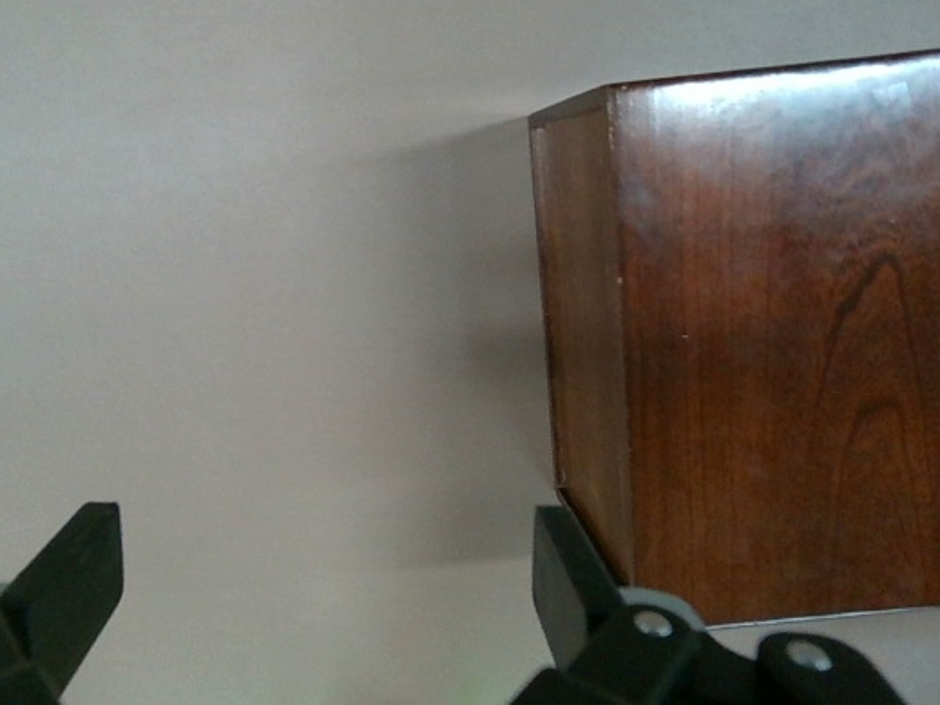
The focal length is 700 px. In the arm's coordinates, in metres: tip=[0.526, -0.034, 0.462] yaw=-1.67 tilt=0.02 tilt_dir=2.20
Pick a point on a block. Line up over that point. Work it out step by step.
Block: at (741, 225)
Where the gripper would land: (368, 294)
Error right in the picture ≈ 0.224 m
Error up in the picture ≈ 0.064 m
Picture right, in the arm's axes = (cos(yaw), sin(yaw)) = (cos(-1.67), sin(-1.67)) = (-0.099, -0.995)
Picture up, in the arm's axes = (-sin(yaw), cos(yaw)) = (0.995, -0.099)
Move = error right * picture right + error up * picture up = 0.224 * (-0.099, -0.995) + 0.064 * (0.995, -0.099) = (0.042, -0.229) m
Target = tip + move = (0.526, -0.034) + (0.042, -0.229) = (0.568, -0.263) m
Distance to move = sqrt(0.042^2 + (-0.229)^2) = 0.233 m
Lined up to begin with (within 0.02 m)? 0.233 >= 0.02, so no
